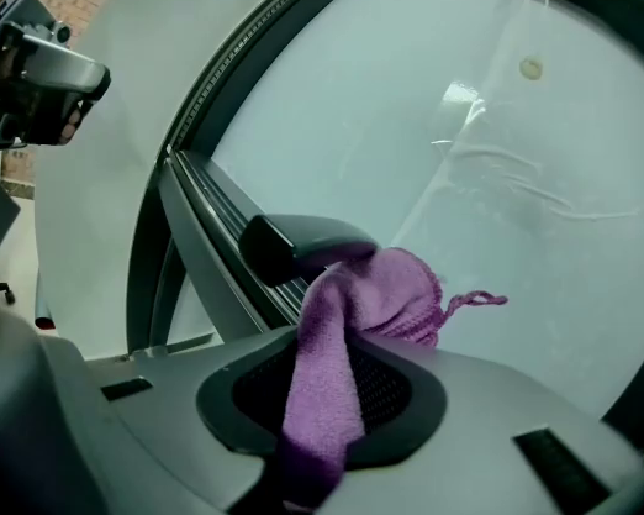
### Find which of the purple cloth at column 363, row 306 and the surface at column 473, row 334 lies farther from the camera.
1. the surface at column 473, row 334 2. the purple cloth at column 363, row 306
1.

### Checking: how far is the surface at column 474, row 104 from my camera right now?
1. 2.6 centimeters 2. 12.3 centimeters 3. 5.7 centimeters
2.

### What distance separates the surface at column 341, row 103 from the camera?
1. 29.7 centimeters 2. 20.5 centimeters
2.

### How far away from the viewer does the surface at column 496, row 175 sit?
1. 7.3 centimeters 2. 12.3 centimeters
2.

### I want to know how far the surface at column 465, row 178 is from the purple cloth at column 363, row 306.
1. 26.6 centimeters 2. 45.4 centimeters 3. 77.5 centimeters 4. 15.6 centimeters
4.

### Camera distance of the surface at column 410, row 229?
1. 32.2 centimeters 2. 16.7 centimeters
2.

